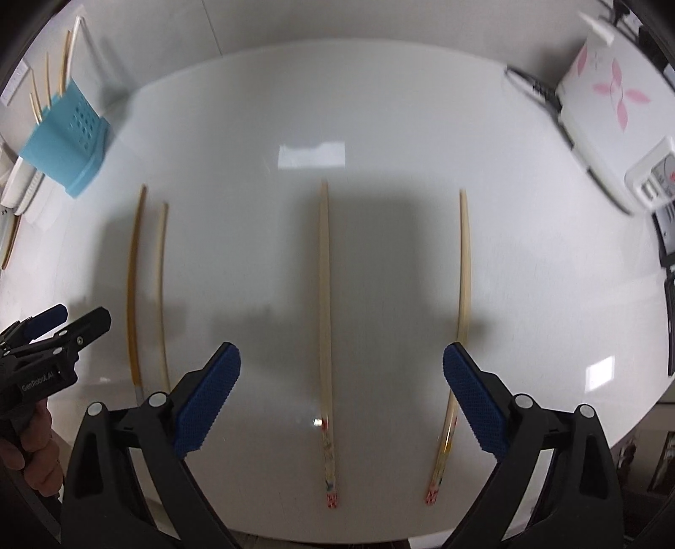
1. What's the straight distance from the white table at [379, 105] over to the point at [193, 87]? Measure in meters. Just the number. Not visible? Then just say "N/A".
0.251
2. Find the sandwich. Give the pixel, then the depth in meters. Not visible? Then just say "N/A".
N/A
